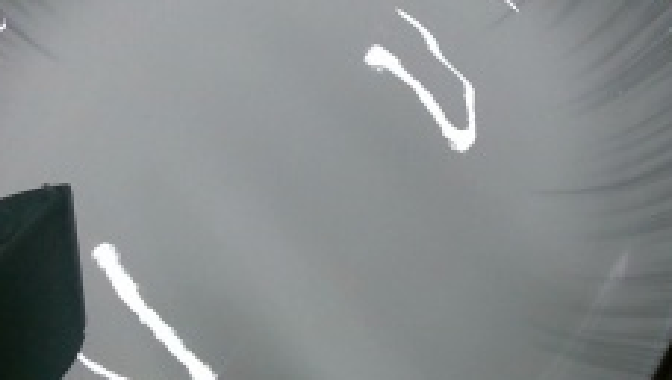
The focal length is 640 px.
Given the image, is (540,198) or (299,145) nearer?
(540,198)

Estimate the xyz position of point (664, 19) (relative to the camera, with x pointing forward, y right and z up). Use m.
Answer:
(0.133, 0.069, 0.036)

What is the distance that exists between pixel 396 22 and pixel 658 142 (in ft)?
0.244

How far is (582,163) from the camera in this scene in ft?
0.478

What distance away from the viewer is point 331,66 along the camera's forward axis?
0.175 m

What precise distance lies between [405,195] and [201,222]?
0.052 meters

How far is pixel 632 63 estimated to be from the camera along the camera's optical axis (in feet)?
0.461

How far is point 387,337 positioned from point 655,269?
58 millimetres

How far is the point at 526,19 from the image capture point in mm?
160

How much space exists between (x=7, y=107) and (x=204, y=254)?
75 millimetres

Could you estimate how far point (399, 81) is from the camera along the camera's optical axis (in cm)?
17.0

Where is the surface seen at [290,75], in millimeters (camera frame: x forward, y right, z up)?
(177, -13, 32)

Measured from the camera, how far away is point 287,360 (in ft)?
0.481

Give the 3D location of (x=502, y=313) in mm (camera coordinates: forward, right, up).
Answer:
(142, 36, -27)

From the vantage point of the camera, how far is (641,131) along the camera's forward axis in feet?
0.447

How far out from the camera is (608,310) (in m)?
0.128

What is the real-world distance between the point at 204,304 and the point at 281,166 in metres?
0.040

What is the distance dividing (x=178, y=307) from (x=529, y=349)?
8.1 cm

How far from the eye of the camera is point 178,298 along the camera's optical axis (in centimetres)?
15.6

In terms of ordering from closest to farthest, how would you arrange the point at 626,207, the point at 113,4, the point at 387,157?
the point at 626,207 < the point at 387,157 < the point at 113,4

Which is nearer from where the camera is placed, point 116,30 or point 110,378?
point 110,378

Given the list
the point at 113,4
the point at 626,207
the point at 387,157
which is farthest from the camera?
the point at 113,4

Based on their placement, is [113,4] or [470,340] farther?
[113,4]
